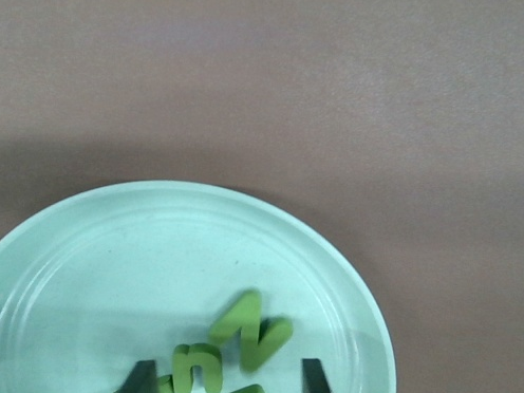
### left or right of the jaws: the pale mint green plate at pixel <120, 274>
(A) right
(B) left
(B)

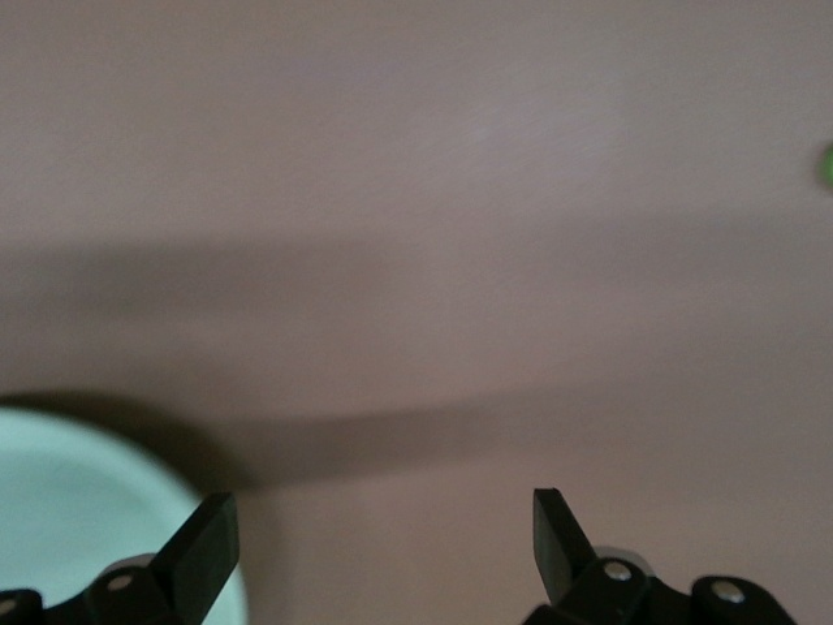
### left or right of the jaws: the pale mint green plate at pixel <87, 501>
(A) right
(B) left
(B)

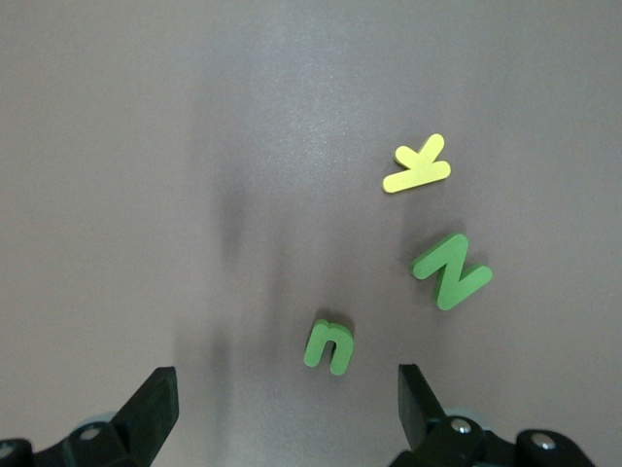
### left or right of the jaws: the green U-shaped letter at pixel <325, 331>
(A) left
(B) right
(B)

